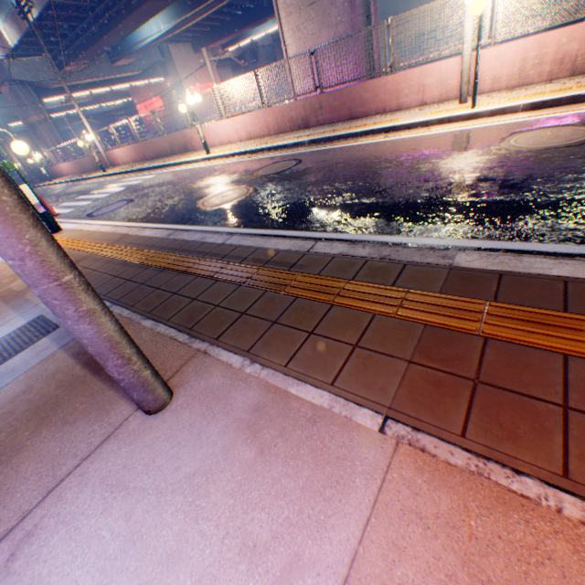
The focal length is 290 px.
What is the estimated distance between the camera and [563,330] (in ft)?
5.30

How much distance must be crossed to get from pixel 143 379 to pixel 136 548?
78 cm

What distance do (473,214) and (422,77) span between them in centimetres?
744

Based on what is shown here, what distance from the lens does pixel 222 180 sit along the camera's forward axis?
852cm

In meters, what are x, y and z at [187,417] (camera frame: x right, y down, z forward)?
(-0.63, 0.76, 1.77)

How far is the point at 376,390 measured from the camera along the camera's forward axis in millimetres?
1604

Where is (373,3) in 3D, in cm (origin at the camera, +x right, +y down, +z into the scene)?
(273, -975, 986)

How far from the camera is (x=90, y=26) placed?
72.0 ft

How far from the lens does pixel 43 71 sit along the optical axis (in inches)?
1049

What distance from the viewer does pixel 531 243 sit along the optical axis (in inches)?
104

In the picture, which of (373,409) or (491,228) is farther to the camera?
(491,228)

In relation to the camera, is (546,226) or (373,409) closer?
(373,409)

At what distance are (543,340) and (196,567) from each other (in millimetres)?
1989

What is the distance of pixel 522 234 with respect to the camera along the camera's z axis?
2.79 meters

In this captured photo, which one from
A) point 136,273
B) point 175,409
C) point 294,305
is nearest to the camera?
point 175,409

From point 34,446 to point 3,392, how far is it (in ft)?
3.10

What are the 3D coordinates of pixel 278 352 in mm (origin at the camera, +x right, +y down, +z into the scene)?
(-98, 415, 2025)

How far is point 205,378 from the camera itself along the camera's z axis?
2.00 meters

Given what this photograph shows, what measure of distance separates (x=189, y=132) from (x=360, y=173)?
41.0 ft

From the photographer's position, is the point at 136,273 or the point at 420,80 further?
the point at 420,80

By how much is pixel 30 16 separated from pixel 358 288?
31489mm

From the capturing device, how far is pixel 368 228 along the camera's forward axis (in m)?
3.68

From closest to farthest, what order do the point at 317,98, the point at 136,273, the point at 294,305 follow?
1. the point at 294,305
2. the point at 136,273
3. the point at 317,98
